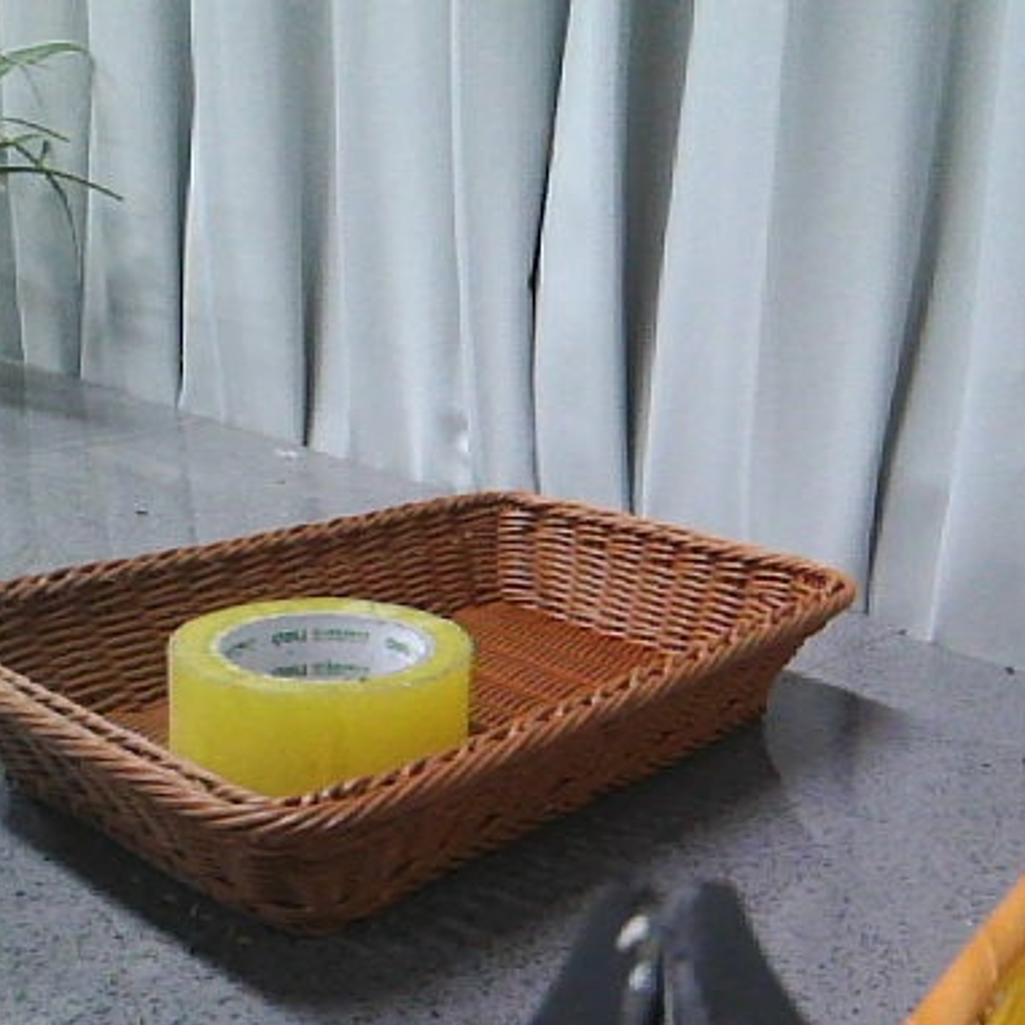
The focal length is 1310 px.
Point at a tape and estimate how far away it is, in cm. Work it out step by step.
Pixel: (294, 698)
Opposite edges: (170, 696), (469, 696)
Span in pixels = 469 - 170 = 299 px
Real span ≈ 10.4 cm
Depth = focal length * real span / span in pixels = 1310 * 10.4 / 299 = 45.6 cm
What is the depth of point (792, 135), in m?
0.716
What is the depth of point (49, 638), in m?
0.527
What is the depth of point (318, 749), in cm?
44.9
